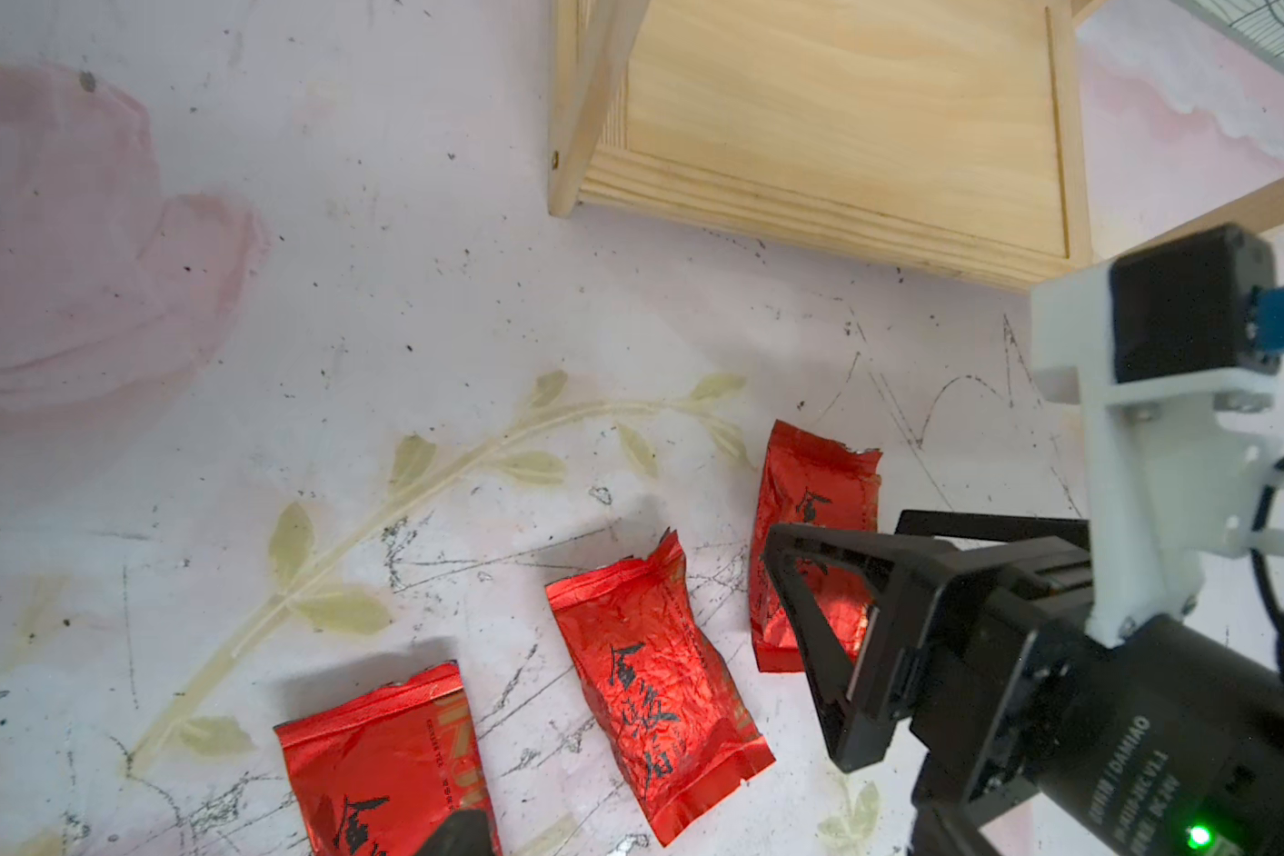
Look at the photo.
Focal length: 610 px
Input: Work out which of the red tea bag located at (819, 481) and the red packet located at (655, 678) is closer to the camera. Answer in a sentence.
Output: In this photo, of the red tea bag located at (819, 481) and the red packet located at (655, 678), the one closer to the camera is the red packet.
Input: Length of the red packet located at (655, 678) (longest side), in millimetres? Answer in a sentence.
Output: The overall length of the red packet located at (655, 678) works out to 94 millimetres.
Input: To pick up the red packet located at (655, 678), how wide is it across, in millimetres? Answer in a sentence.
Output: The real-world width of the red packet located at (655, 678) is close to 49 millimetres.
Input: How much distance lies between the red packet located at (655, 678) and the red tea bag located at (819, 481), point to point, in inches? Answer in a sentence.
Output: The distance of the red packet located at (655, 678) from the red tea bag located at (819, 481) is about 4.1 inches.
